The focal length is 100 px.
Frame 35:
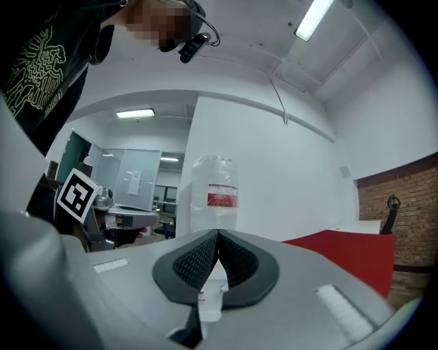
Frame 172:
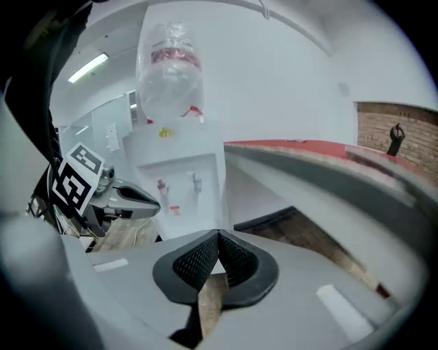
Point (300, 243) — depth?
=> 60.8 cm
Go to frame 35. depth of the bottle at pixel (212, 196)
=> 44.4 cm
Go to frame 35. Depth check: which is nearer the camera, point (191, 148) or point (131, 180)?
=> point (191, 148)
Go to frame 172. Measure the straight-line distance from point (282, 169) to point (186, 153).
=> 24.4 cm
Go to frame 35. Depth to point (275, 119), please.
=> 95.7 cm
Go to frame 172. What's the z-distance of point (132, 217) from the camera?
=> 14.4 cm
